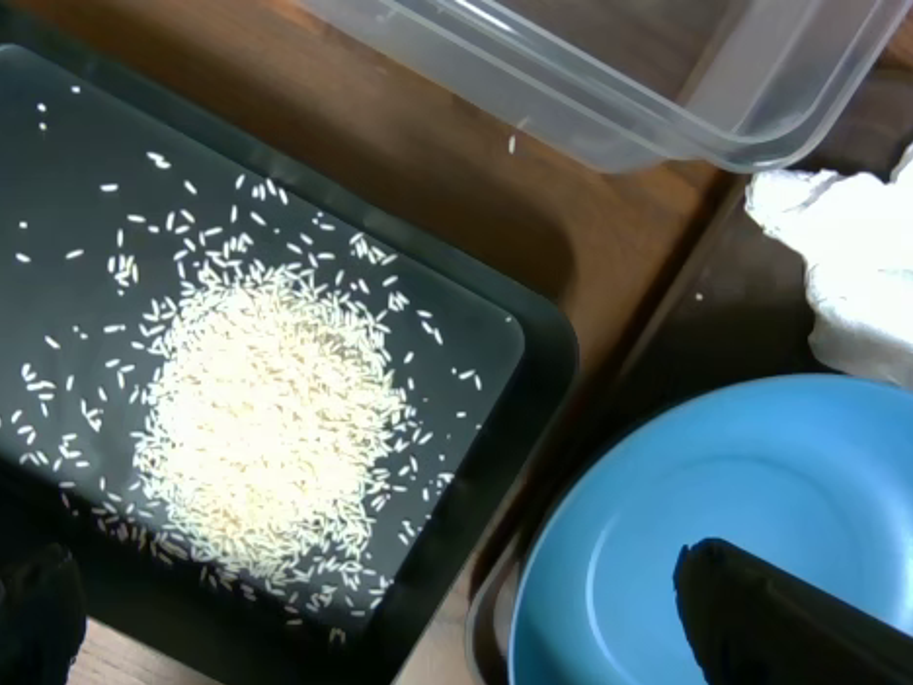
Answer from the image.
How big is the sideways gap from the hand to the blue bowl at column 824, row 469, and which way?
[A] right by 18.5cm
[B] left by 18.5cm

[A]

Does the TCP fall short of the blue bowl at column 824, row 469 after 20cm along its heading?
[A] Yes
[B] No

[B]

